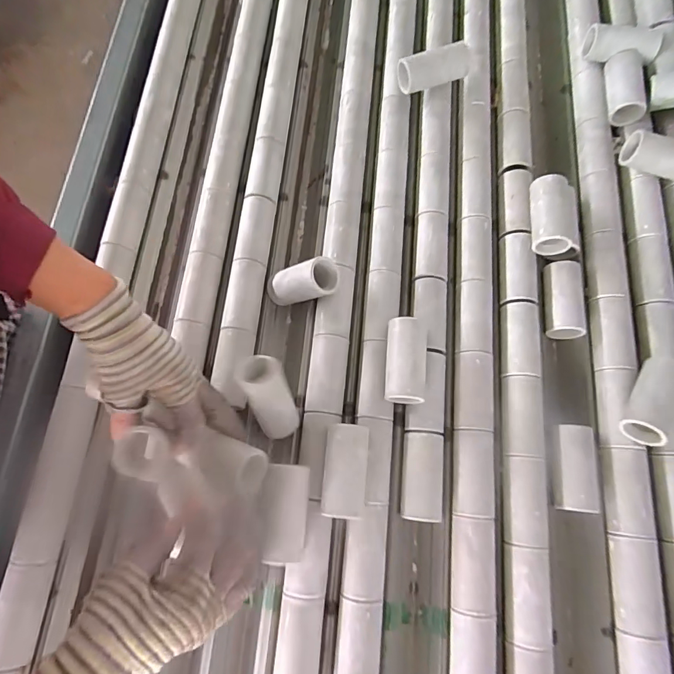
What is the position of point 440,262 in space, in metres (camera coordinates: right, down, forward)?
(0.118, -0.085, 0.500)

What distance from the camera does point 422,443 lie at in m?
0.442

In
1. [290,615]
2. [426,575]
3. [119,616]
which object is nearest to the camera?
[119,616]

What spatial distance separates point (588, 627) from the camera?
416 millimetres

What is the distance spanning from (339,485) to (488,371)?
7.63 inches

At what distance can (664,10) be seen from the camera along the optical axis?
23.00 inches

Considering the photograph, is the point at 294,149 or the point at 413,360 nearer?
the point at 413,360

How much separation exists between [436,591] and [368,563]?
0.262ft

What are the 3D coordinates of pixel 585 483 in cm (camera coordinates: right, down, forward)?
(24.3, 14.3, 43.0)

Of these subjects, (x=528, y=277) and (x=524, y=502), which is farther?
(x=528, y=277)

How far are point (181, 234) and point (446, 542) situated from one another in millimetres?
460

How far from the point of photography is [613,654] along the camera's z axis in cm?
40.1

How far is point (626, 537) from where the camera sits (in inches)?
16.50

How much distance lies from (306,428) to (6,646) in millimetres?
325

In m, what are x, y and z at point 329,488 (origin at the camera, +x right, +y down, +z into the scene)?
(-0.007, 0.140, 0.404)

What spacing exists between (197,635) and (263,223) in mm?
403

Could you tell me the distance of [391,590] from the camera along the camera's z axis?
16.64 inches

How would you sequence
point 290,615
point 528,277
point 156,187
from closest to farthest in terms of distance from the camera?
point 290,615
point 528,277
point 156,187

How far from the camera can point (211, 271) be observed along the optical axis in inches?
19.60

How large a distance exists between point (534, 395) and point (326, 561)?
26.3cm

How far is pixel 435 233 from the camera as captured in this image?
0.512m

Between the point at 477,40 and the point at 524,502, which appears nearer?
the point at 524,502

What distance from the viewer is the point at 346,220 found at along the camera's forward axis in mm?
504
